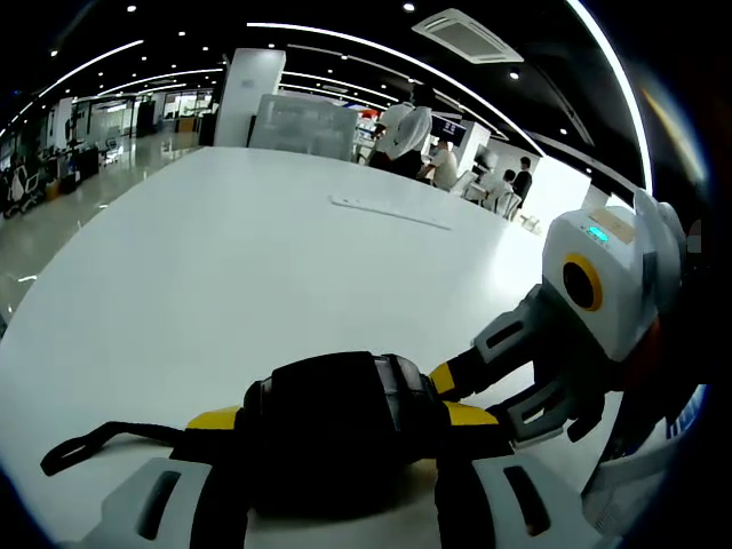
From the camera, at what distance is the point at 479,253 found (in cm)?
47.7

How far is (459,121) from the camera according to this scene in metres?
4.80

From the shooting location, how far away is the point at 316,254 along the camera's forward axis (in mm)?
278

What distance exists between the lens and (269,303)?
0.650 ft

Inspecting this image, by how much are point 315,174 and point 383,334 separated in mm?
524

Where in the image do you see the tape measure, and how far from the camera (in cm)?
(333,418), 6.7 cm

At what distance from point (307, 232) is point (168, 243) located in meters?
0.18

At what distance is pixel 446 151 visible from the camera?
8.702 feet

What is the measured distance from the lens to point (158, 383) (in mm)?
111

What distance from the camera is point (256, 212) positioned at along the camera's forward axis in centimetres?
32.3

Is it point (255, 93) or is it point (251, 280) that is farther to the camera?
point (255, 93)

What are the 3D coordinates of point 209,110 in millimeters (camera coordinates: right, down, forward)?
(-2978, -3690, 3292)

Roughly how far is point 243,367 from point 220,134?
4.52 meters

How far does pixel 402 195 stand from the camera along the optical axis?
25.85 inches

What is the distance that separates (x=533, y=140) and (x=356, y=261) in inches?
256.91

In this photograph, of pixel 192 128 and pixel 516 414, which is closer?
pixel 516 414

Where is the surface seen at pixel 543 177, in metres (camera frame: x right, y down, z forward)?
(4.490, -2.650, 3.980)

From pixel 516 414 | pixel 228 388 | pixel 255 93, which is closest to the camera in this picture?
pixel 516 414
